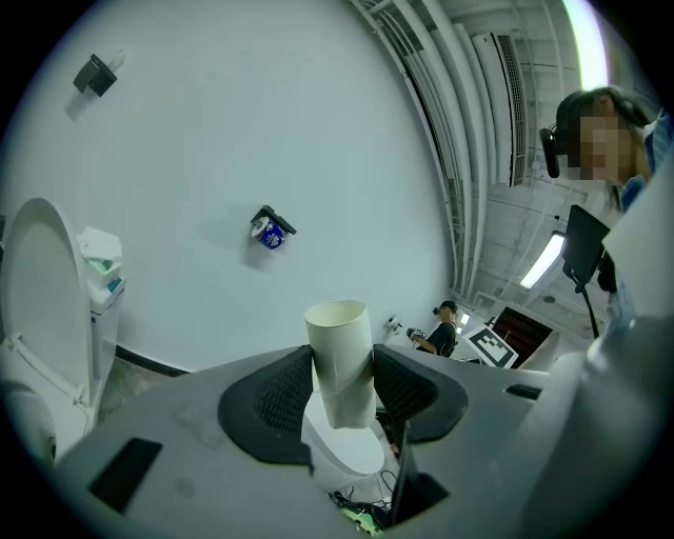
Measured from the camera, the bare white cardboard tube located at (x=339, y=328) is 0.082 meters away.
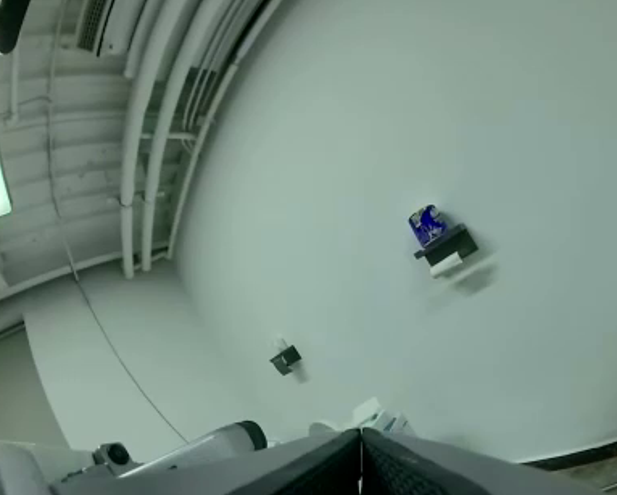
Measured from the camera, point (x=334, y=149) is 0.985 meters away.
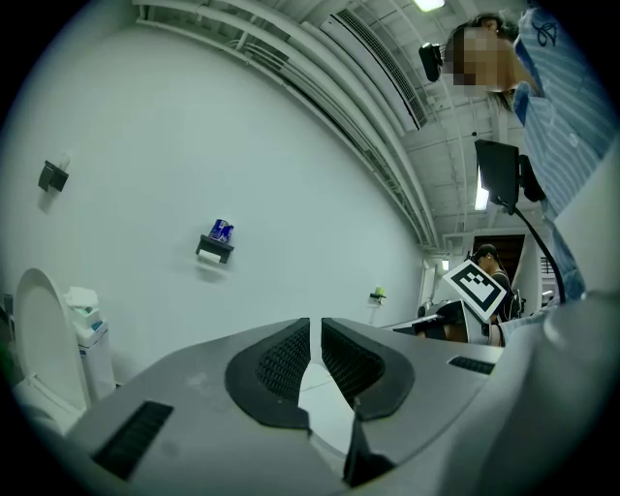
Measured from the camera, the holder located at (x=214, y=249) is 0.687 meters away.
